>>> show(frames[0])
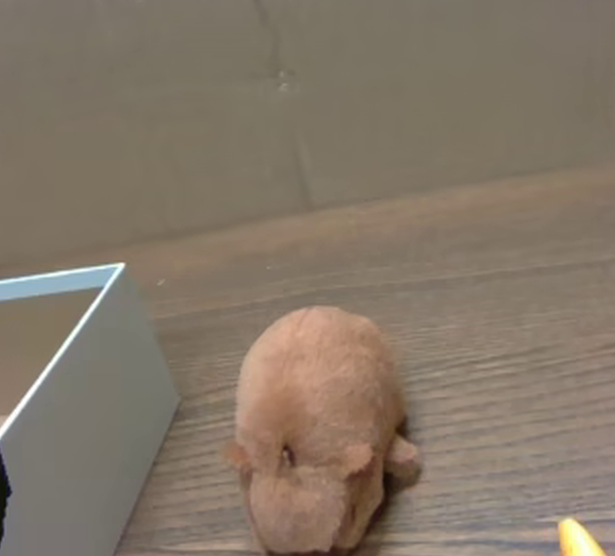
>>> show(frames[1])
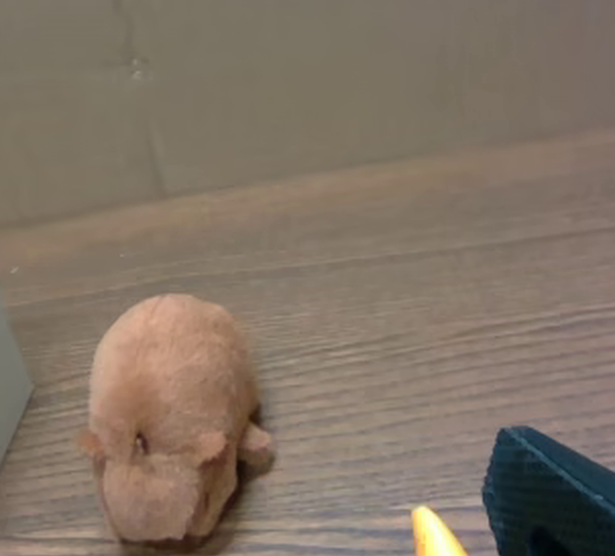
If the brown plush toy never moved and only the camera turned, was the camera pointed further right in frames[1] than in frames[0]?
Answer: Yes.
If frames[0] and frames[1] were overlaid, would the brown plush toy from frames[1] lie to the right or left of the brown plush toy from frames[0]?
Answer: Left.
